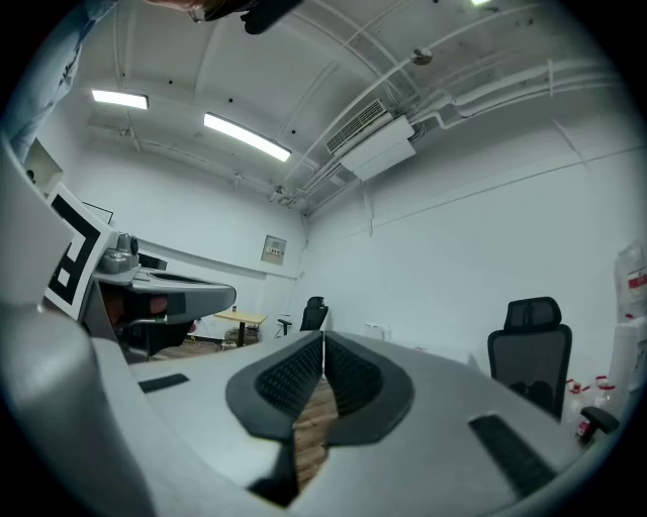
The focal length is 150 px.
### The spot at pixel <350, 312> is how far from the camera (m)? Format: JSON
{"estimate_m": 1.778}

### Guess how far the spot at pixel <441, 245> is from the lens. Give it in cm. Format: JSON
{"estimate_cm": 105.1}

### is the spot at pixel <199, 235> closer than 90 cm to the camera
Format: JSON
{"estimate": false}

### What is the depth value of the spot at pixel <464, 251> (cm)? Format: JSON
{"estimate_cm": 89.2}

